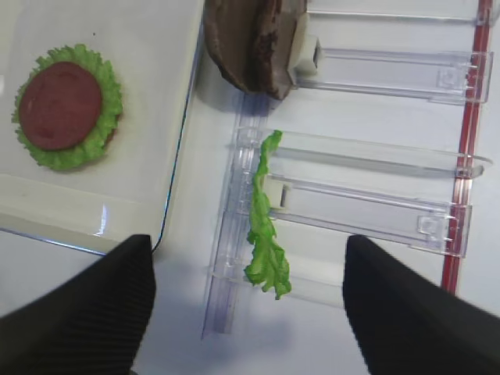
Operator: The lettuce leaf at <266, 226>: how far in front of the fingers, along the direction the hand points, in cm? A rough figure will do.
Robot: Looks like 8 cm.
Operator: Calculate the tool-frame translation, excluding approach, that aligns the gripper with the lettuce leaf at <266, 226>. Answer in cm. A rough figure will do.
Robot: Move the gripper 1 cm to the right and 4 cm down.
